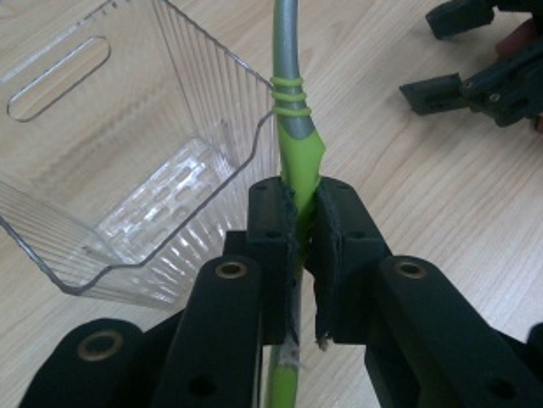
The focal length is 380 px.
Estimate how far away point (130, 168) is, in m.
0.24
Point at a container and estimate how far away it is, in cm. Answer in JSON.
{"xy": [109, 149], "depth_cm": 21.9}
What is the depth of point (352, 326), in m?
0.08
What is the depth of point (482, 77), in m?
0.21
